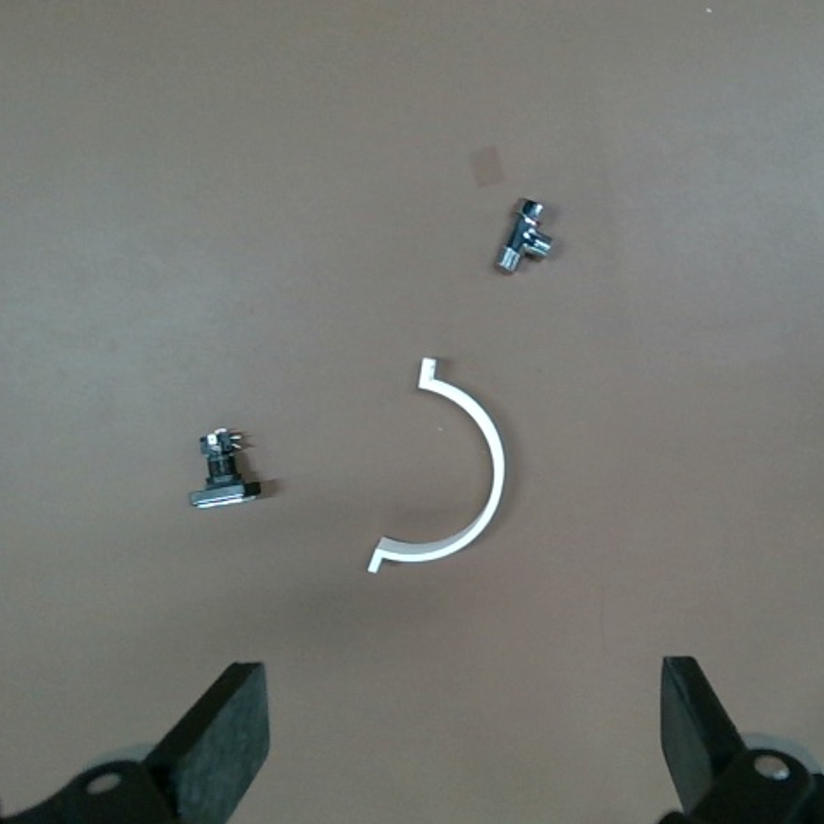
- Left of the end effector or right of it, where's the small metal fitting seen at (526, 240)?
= right
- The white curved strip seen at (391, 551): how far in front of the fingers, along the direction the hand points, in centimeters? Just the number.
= 41.7
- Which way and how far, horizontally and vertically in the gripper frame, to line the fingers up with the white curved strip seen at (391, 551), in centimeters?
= left: 9.4, then down: 8.9
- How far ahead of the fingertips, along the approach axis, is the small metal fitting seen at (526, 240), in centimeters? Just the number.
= 40.0
